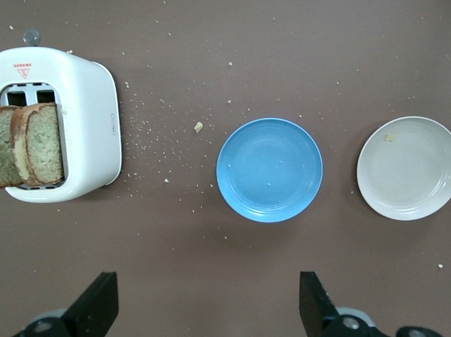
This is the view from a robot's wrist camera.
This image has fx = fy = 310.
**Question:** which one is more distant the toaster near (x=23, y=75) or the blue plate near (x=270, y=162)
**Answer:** The blue plate

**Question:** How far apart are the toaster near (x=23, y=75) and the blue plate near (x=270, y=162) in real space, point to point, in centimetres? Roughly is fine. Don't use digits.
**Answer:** Forty-one centimetres

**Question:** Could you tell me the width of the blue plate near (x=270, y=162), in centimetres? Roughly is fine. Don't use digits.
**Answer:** Nineteen centimetres

